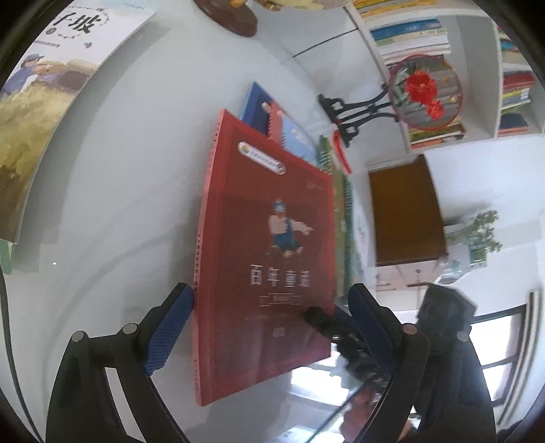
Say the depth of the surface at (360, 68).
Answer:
I'd estimate 35.6 cm.
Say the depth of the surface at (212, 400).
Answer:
I'd estimate 10.1 cm.
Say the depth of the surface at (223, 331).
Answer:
I'd estimate 12.4 cm.
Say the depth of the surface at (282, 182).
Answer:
I'd estimate 19.1 cm.
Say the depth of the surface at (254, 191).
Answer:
I'd estimate 16.5 cm.
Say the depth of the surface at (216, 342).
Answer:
I'd estimate 11.7 cm.
